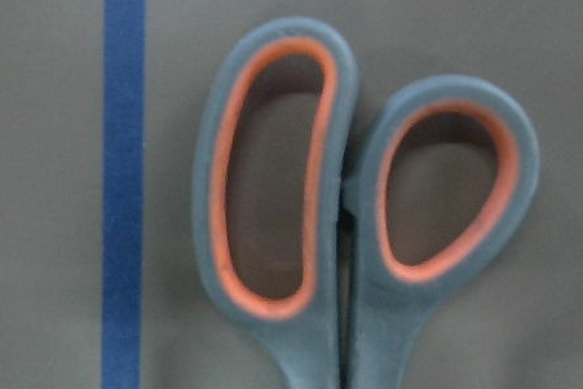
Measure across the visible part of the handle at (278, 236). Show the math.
Physical size ≈ 3.5 cm
Endpoints: (193, 232), (335, 240)
Size in the image = √((335 − 193)² + (240 − 232)²) = 142 px
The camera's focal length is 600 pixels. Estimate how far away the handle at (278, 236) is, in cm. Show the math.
Depth = focal length × physical size ÷ size in the image = 600 × 3.5 ÷ 142 = 14.8 cm
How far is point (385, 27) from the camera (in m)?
0.14
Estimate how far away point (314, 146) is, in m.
0.14
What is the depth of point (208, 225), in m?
0.15
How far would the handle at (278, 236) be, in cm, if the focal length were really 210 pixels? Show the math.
Depth = focal length × physical size ÷ size in the image = 210 × 3.5 ÷ 142 = 5.2 cm
